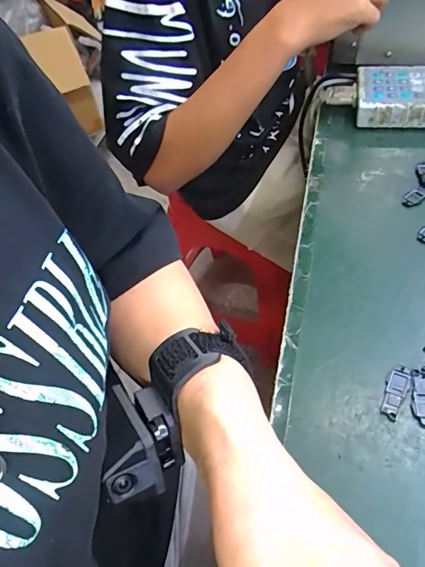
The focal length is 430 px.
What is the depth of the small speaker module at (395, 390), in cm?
30.3
